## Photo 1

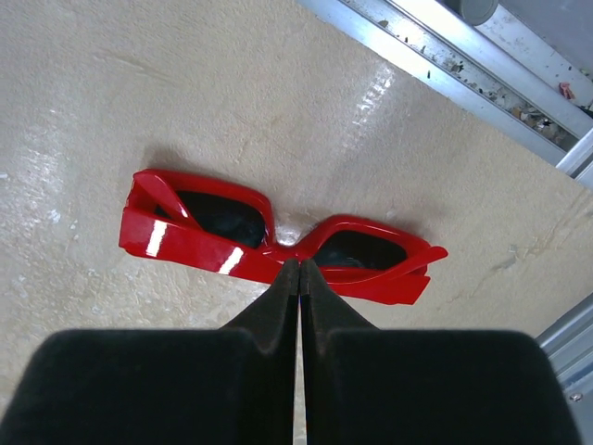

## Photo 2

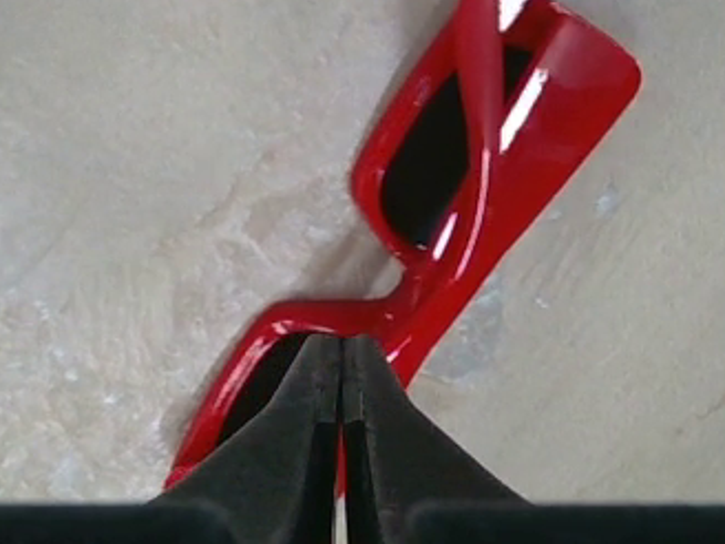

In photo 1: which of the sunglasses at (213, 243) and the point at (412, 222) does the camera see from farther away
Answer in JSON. {"result": "point at (412, 222)"}
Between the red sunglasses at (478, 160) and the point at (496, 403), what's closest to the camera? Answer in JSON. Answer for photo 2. {"result": "red sunglasses at (478, 160)"}
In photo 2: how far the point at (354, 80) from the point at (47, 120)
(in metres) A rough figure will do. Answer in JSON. {"result_m": 0.06}
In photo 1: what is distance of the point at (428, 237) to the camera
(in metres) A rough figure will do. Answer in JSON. {"result_m": 0.19}
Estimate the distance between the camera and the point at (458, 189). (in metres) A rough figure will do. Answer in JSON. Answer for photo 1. {"result_m": 0.18}
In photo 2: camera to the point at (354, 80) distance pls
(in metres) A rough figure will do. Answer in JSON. {"result_m": 0.18}
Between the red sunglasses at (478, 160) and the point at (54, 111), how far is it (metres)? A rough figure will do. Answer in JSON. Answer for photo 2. {"result_m": 0.09}
